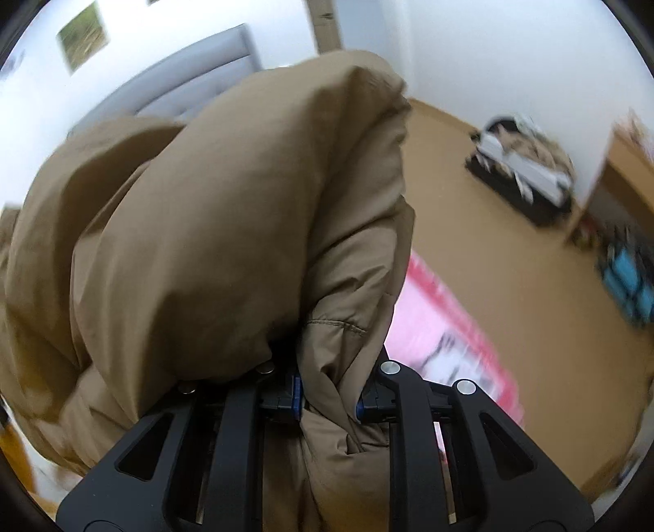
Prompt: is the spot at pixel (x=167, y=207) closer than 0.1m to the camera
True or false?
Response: true

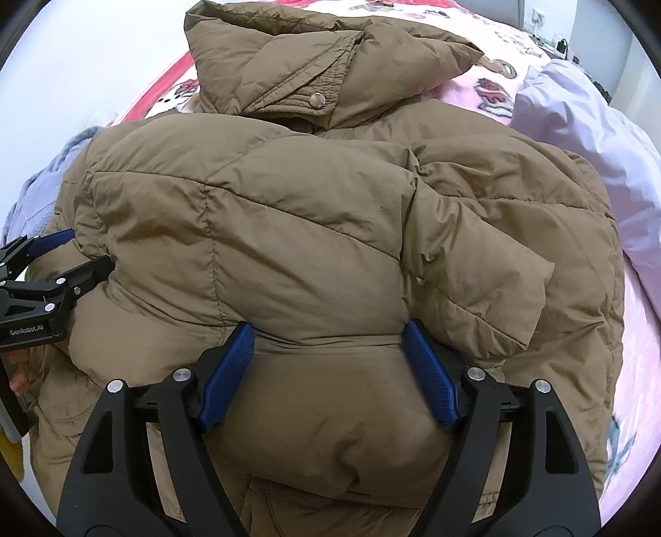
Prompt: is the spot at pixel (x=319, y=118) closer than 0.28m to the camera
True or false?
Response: true

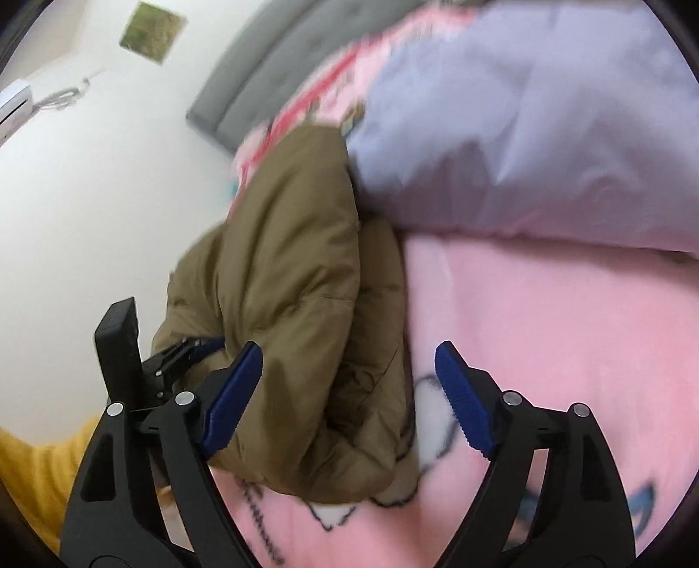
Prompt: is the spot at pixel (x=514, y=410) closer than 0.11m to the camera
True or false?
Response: true

